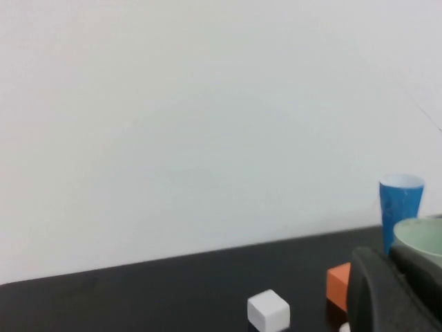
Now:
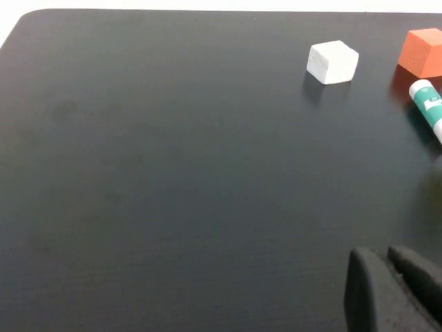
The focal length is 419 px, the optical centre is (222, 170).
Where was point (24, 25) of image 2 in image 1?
out of view
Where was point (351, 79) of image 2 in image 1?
[288, 326]
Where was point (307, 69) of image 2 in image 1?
[249, 320]
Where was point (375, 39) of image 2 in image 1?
[303, 270]
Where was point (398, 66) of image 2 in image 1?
[327, 300]
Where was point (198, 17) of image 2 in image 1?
[145, 271]
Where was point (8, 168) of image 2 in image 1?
out of view
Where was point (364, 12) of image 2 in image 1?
[290, 239]
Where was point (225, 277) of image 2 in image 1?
out of view
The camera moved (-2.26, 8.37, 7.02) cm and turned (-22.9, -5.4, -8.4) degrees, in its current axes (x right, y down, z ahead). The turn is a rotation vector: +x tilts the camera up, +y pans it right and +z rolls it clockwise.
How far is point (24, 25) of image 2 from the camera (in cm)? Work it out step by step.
Match in image 1: out of view, so can't triangulate
Estimated depth ≈ 50.0 cm
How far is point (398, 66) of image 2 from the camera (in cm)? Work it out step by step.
Match in image 1: (327, 300)
Lens distortion: small
Without the rotation = (327, 300) rotated by (22.9, 5.4, 8.4) degrees = (357, 146)
Shift in y = 146 - 66 = 80 px
Pixels from centre = 146 - 170 = -24 px
Depth = (focal length · move down - pixels from centre · move ahead) / shift = (419 · 8.37 - (-24) · 7.02) / 80 = (3507.03 - (-168.48)) / 80 = 3675.51 / 80 = 45.9 cm
